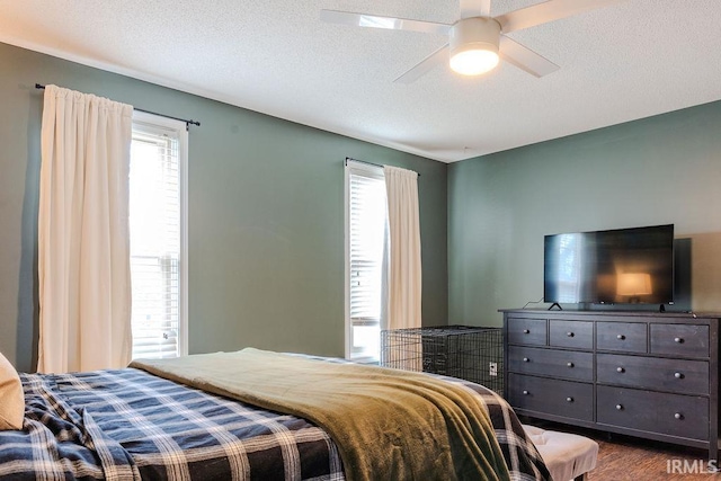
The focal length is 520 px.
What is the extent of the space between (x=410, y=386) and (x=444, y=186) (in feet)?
14.2

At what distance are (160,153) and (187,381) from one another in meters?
2.05

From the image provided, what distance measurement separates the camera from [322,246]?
452 cm

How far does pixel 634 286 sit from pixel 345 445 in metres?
3.33

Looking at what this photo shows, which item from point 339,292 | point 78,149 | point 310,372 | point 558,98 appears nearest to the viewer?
point 310,372

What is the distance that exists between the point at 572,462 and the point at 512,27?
196 cm

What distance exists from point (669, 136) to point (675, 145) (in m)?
0.09

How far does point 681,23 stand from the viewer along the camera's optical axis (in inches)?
107

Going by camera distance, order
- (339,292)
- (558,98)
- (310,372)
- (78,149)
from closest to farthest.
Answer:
(310,372), (78,149), (558,98), (339,292)

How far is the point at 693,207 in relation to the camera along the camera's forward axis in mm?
4008

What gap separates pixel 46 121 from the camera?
3.01 metres

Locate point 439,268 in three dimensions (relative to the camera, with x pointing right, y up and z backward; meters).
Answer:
(0.87, -0.31, -5.71)

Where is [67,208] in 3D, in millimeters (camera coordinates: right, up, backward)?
(-1723, 185, -3047)

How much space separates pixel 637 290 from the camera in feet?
13.0

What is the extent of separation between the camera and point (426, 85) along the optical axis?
3.57 meters

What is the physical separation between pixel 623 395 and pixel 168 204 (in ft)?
11.5

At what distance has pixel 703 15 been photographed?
263 centimetres

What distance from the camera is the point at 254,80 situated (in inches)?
138

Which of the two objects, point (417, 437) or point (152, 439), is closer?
point (152, 439)

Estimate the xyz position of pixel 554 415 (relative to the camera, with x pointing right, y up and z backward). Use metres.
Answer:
(1.54, -1.38, -4.11)

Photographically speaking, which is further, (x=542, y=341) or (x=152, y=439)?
(x=542, y=341)

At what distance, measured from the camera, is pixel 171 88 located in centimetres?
364

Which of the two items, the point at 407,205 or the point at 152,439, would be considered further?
the point at 407,205
